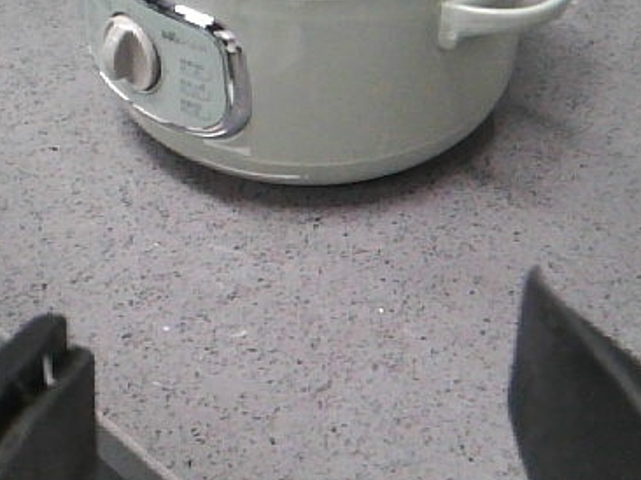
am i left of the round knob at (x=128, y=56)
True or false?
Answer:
false
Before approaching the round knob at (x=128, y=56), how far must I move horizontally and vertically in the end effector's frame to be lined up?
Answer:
left 7.9 centimetres; down 4.2 centimetres
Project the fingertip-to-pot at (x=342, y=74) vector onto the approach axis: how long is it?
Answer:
28.5 centimetres
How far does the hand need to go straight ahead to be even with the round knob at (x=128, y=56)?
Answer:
30.9 centimetres
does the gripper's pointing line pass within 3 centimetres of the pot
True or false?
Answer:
false
